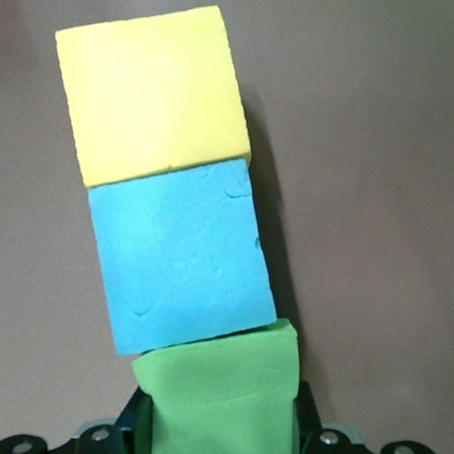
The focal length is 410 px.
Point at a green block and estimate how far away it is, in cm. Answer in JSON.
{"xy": [218, 422], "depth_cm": 13.6}
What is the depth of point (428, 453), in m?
0.108
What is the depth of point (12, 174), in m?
0.203
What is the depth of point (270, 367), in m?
0.138
